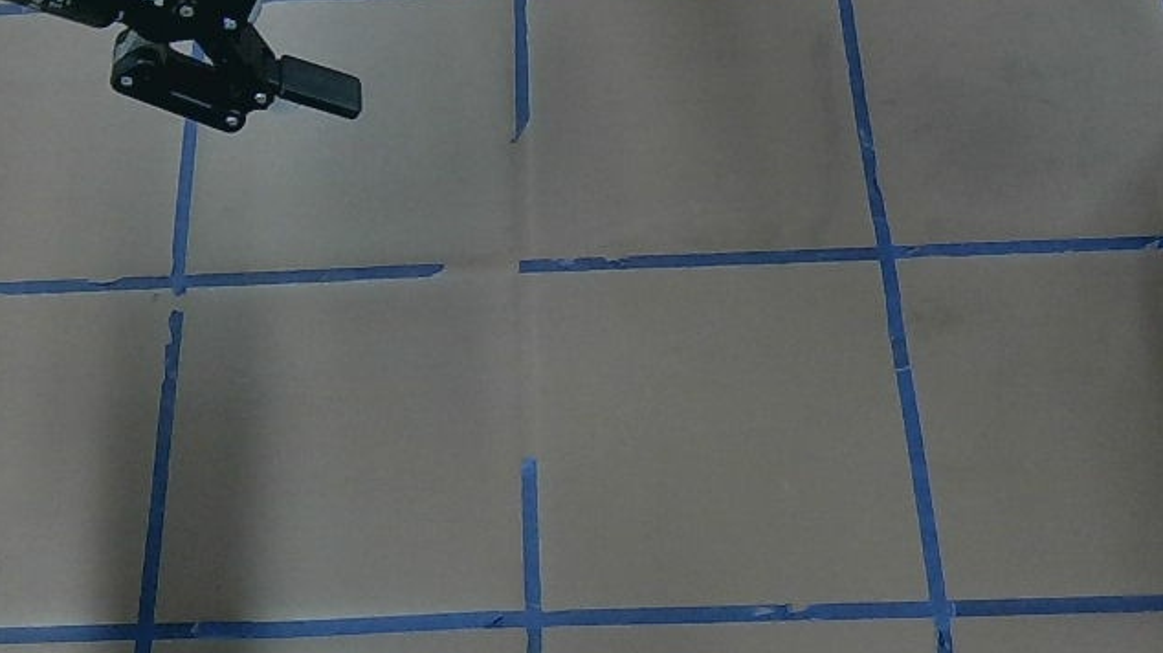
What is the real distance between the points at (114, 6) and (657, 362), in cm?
47.5
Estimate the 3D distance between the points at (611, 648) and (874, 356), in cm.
25.7
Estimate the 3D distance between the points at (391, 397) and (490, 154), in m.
0.193
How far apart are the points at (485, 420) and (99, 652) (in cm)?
27.9
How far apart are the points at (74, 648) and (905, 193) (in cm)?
62.5
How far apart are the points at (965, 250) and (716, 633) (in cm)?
31.3
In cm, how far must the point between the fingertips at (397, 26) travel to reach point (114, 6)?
12.0
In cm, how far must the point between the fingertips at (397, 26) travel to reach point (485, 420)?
35.6
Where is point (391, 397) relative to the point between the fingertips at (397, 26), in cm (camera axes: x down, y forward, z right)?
18.3, 30.8, -2.8
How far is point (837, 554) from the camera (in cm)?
79.4
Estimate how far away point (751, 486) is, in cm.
81.0
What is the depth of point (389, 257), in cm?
89.3
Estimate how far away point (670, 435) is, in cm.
82.8
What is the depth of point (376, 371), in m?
0.861
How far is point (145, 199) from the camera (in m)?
0.924
